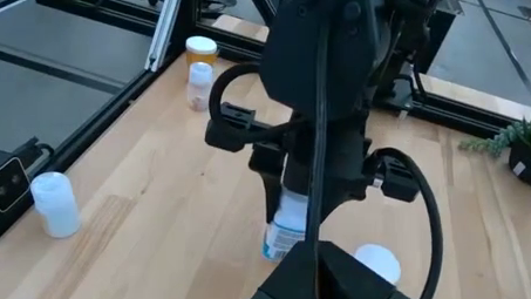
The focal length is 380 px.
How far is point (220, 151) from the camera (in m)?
0.513
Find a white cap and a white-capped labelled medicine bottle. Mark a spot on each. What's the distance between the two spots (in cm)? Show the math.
White cap: pixel (199, 45), depth ≈ 57.0 cm
White-capped labelled medicine bottle: pixel (50, 187), depth ≈ 34.2 cm
Offset in the image plane ≈ 23.7 cm
Depth offset = 57.0 - 34.2 = 22.8 cm
Straight-line distance = sqrt(offset in the image plane^2 + depth offset^2) = sqrt(23.7^2 + 22.8^2) = 32.9 cm
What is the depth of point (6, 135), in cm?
171.6
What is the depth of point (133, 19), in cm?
70.3
